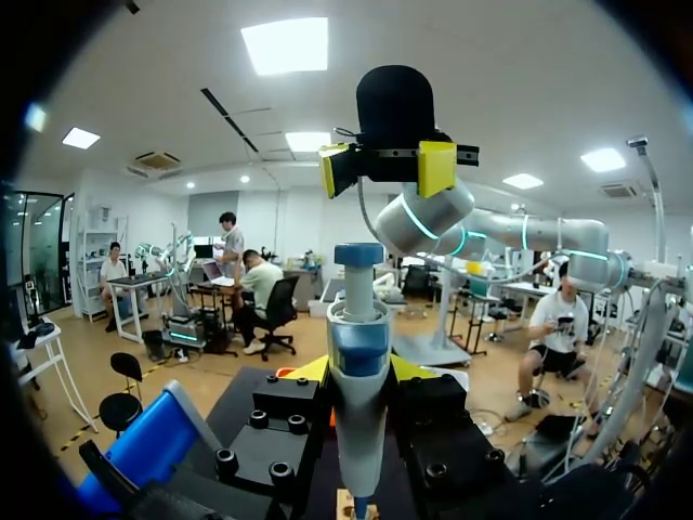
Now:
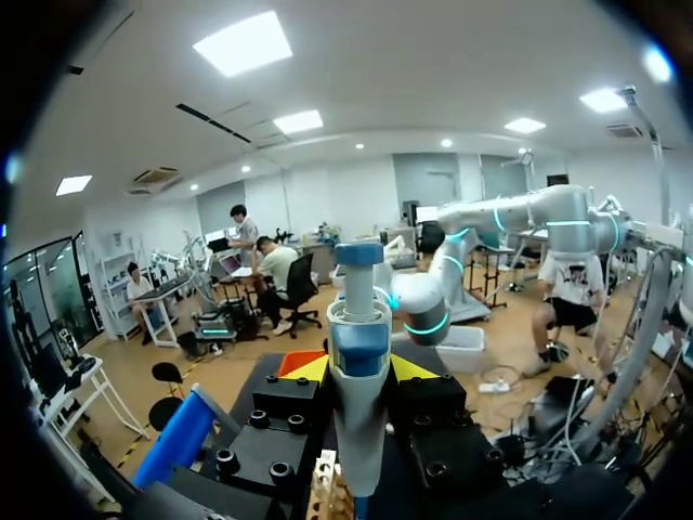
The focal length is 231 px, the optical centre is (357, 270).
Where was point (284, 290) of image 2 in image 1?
[263, 309]
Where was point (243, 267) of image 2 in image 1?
[224, 276]
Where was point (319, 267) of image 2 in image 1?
[300, 293]
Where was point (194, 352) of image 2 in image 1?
[158, 353]
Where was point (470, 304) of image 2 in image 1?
[451, 350]
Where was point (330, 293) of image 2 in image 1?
[307, 321]
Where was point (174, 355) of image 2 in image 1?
[137, 351]
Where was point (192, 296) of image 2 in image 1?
[165, 296]
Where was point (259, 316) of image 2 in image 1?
[230, 332]
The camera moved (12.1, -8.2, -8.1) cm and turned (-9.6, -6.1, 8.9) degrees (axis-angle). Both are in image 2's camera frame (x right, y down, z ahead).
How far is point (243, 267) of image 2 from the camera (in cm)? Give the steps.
Match in image 1: (224, 276)
Lens distortion: too large to triangulate
Depth ≈ 264.9 cm
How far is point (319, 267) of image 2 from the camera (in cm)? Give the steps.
Match in image 1: (300, 293)
Lens distortion: small
Without the rotation = (300, 293) rotated by (9.6, 6.1, -8.9) degrees = (327, 261)
Disparity in x = 327 − 319 = 8 px, too small to triangulate
Depth ≈ 409.2 cm
